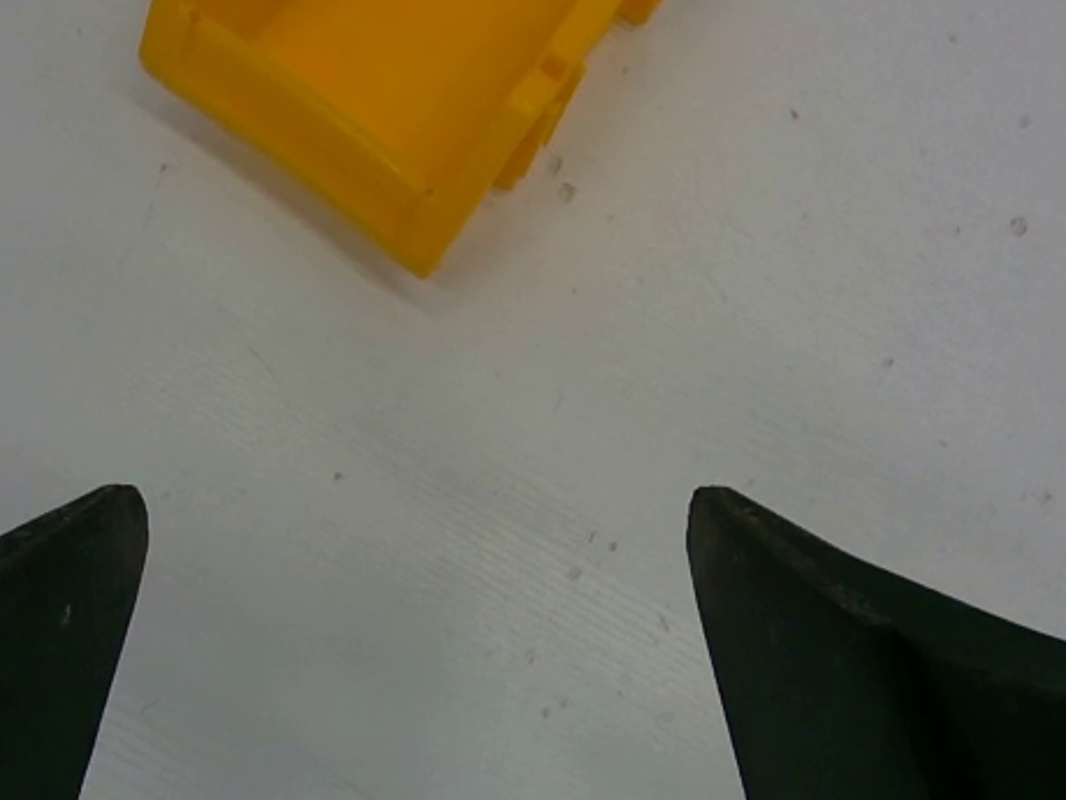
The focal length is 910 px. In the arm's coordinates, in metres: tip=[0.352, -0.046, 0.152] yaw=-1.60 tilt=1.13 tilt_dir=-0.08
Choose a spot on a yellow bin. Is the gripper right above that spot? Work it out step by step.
Yellow bin: pixel (383, 10)
Where the gripper would land: (379, 606)
Error right in the picture ~ -0.003 m
Error up in the picture ~ 0.215 m
Picture right, in the arm's axes = (cos(yaw), sin(yaw)) = (cos(-1.60), sin(-1.60)) = (-0.029, -1.000)
Picture up, in the arm's axes = (-sin(yaw), cos(yaw)) = (1.000, -0.029)
Move = error right * picture right + error up * picture up = -0.003 * (-0.029, -1.000) + 0.215 * (1.000, -0.029) = (0.215, -0.003) m
Goal = tip + move = (0.352, -0.046) + (0.215, -0.003) = (0.567, -0.049) m
Distance to move = sqrt(0.215**2 + (-0.003)**2) = 0.215 m
Lined up (within 0.02 m)? 0.215 >= 0.02, so no
